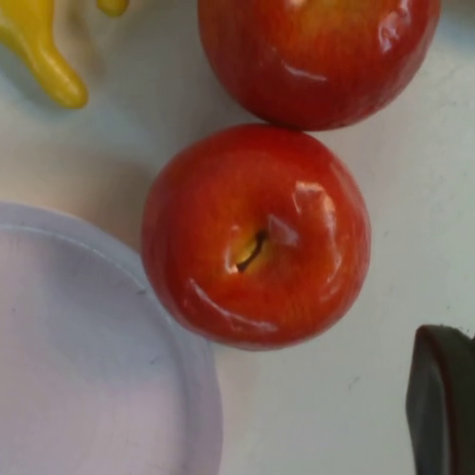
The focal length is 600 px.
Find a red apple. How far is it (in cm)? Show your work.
Position in the image: (311, 64)
Edges: (212, 65), (420, 65)
Size in the image = 420 − 212 = 208 px
Physical size ≈ 6.7 cm
Distance = focal length × physical size / size in the image = 600 × 6.7 / 208 = 19.3 cm
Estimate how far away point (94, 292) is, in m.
0.252
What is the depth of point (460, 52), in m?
0.241
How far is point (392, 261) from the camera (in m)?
0.255
